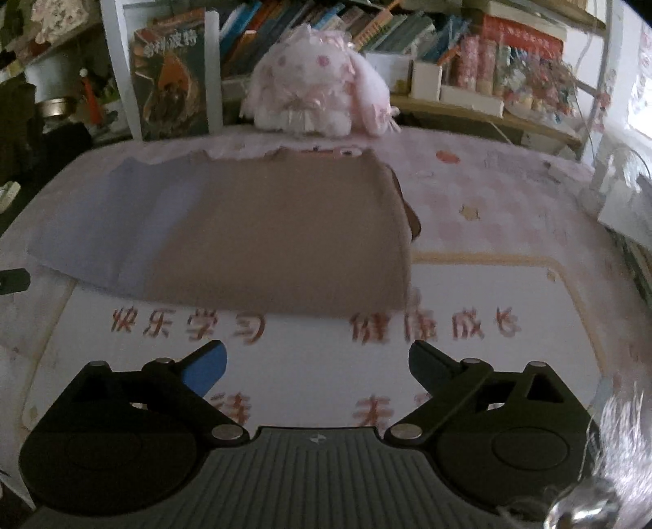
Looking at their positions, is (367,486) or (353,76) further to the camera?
(353,76)

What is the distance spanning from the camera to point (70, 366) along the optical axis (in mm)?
180

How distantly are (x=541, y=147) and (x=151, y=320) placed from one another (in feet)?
3.17

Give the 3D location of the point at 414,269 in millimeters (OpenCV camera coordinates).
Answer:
(82, -1, 241)

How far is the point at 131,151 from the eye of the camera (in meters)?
0.46

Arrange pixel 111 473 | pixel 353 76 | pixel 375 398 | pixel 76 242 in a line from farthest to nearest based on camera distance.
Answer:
1. pixel 353 76
2. pixel 76 242
3. pixel 375 398
4. pixel 111 473

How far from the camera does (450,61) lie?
414mm

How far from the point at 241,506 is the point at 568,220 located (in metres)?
0.44

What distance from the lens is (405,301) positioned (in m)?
0.21

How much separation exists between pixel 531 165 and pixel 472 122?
13.7cm

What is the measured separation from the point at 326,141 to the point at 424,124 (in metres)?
0.21

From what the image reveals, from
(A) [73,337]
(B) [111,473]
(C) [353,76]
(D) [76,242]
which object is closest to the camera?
(B) [111,473]

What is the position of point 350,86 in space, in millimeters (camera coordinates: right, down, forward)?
(50, -257, 367)

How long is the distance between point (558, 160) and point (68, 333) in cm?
74.4

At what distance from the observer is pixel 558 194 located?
1.083 feet

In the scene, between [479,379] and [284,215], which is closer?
[479,379]

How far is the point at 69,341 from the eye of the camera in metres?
0.20

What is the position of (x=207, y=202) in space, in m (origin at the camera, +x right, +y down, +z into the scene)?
(-0.113, -0.072, 0.301)

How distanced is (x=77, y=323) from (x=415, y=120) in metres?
0.58

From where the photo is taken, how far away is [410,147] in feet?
1.32

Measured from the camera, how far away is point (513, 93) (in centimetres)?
41.1

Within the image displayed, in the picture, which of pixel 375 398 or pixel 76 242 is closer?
pixel 375 398

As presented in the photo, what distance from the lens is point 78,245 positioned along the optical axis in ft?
0.89
